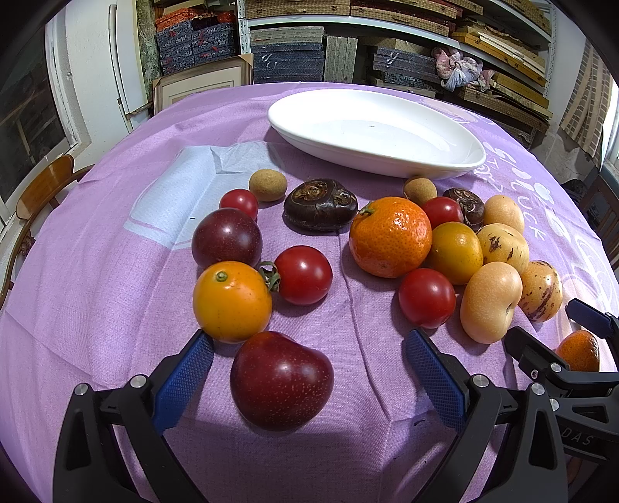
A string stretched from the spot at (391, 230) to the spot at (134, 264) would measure 16.0 centimetres.
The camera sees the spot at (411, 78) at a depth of 92.1 centimetres.
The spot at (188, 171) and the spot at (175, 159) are 6.4 centimetres apart.
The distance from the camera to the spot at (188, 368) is 8.2 centimetres.
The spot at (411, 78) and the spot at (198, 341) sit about 145.8 centimetres from each other.
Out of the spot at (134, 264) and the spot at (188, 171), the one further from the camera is the spot at (188, 171).
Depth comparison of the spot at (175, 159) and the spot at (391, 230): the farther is the spot at (175, 159).
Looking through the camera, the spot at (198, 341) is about 9.3 centimetres away.
